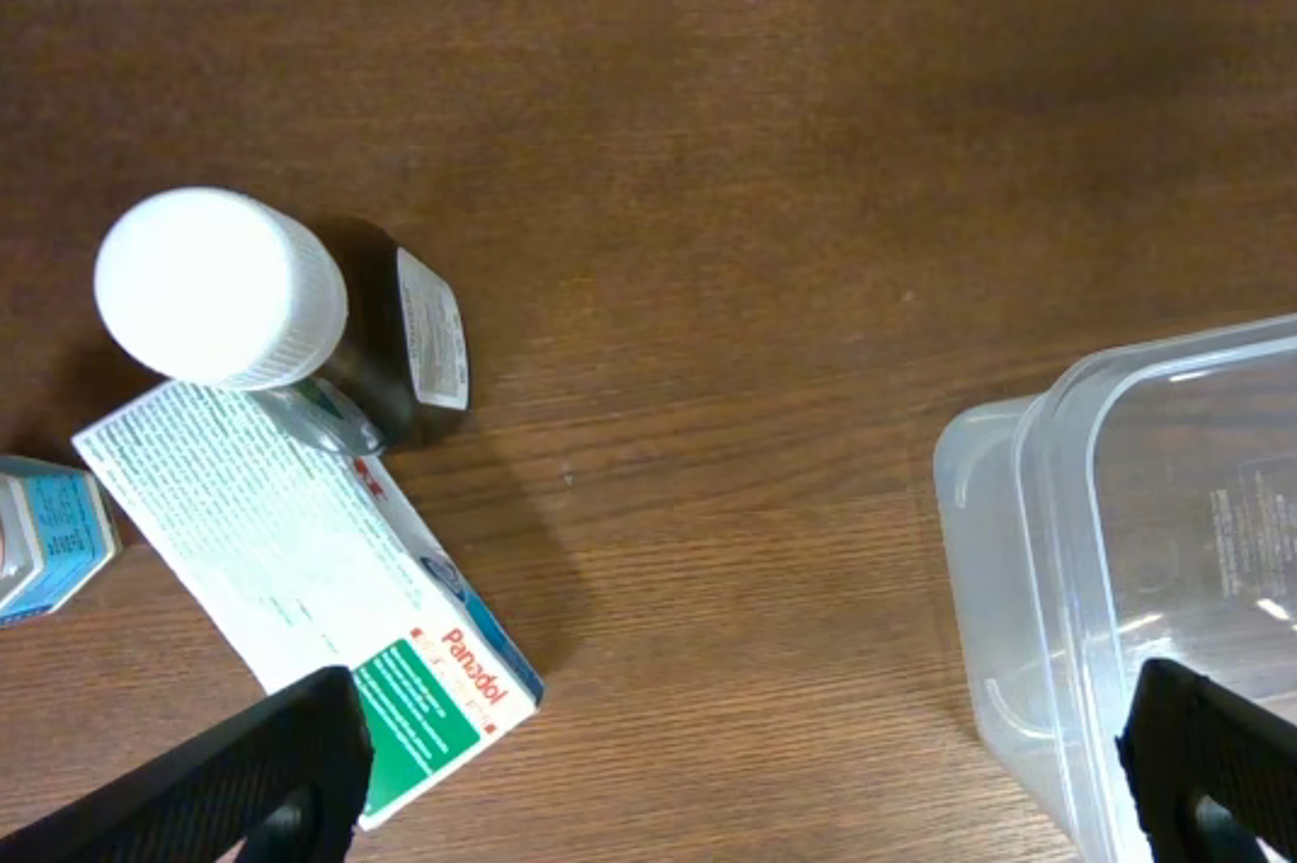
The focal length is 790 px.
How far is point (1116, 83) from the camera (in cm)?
25.8
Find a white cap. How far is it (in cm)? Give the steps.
Position in the image: (221, 294)
Edges: (198, 381), (244, 197)
Apparent size = sqrt((244 - 198)**2 + (381 - 197)**2) = 190 px
Real size ~ 2.9 cm
Distance from the camera = focal length * real size / apparent size = 790 * 2.9 / 190 = 12.1 cm
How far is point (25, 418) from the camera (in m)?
0.215
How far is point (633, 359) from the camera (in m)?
0.236
